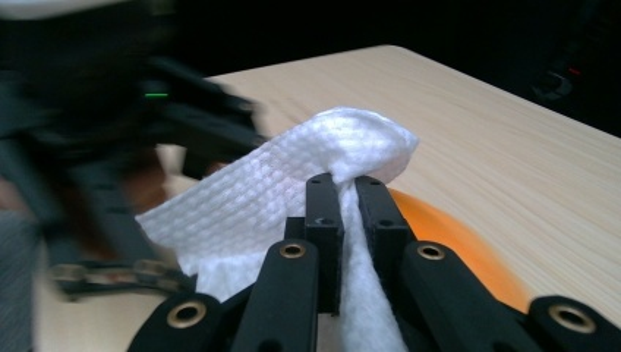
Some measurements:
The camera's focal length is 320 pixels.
Hey, which is nearer the camera, the white wipe at (293, 182) or pixel (281, 291)?
Options: the white wipe at (293, 182) | pixel (281, 291)
=> pixel (281, 291)
how far is pixel (57, 96) from the white wipe at (293, 182) in real life
Options: 9 cm | 18 cm
=> 9 cm
Is pixel (327, 304) at a shallower depth than pixel (147, 126)?
Options: Yes | No
=> Yes
depth check: pixel (309, 239) vs pixel (177, 184), which is farther
Options: pixel (309, 239) | pixel (177, 184)
=> pixel (177, 184)
